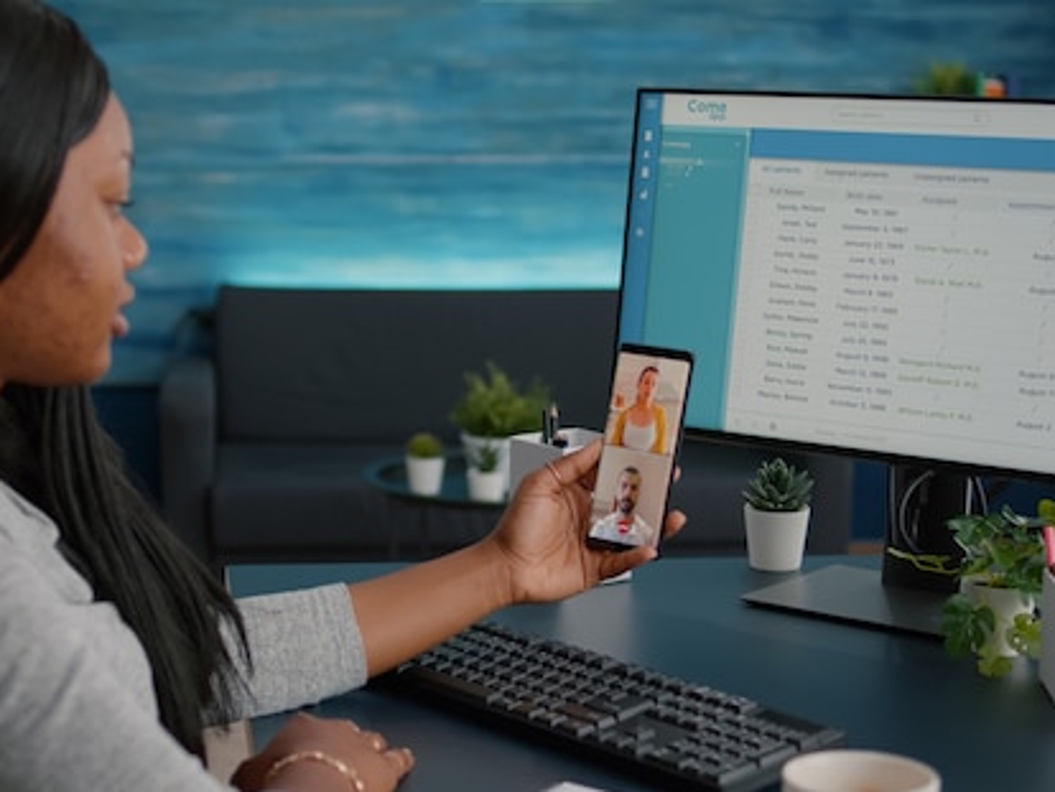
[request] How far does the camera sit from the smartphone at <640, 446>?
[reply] approx. 224.9 centimeters
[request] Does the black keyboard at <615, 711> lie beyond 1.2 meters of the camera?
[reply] yep
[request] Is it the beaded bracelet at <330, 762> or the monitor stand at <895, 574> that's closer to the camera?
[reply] the beaded bracelet
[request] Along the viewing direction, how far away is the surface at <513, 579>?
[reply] approx. 230.3 centimeters
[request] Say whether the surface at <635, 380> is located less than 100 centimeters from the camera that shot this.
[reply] nope
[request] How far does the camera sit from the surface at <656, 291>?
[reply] approx. 250.6 centimeters
